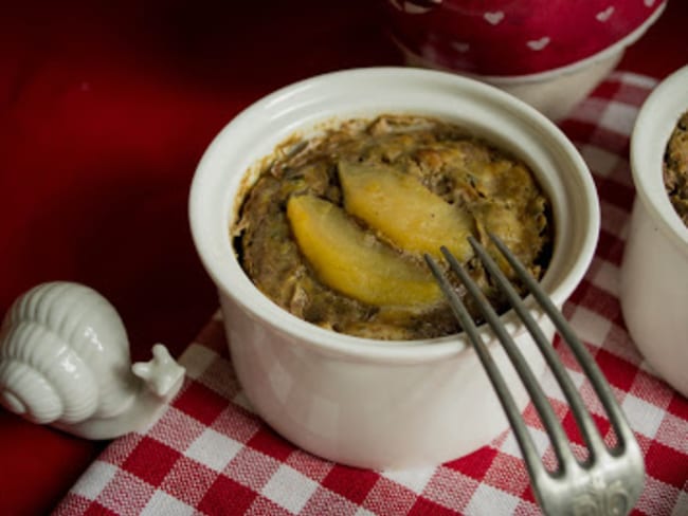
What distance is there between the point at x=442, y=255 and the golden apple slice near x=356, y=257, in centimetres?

1.9 centimetres

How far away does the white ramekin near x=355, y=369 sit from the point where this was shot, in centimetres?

32.1 centimetres

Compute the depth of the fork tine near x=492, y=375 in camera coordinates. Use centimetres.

30.3 centimetres

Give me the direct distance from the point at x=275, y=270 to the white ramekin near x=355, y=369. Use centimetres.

3.3 centimetres

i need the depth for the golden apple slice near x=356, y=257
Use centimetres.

33.5 centimetres

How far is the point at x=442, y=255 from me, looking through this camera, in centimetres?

33.5 centimetres

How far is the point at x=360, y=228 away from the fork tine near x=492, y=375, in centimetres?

5.5 centimetres

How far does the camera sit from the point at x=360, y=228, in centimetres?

34.2 centimetres

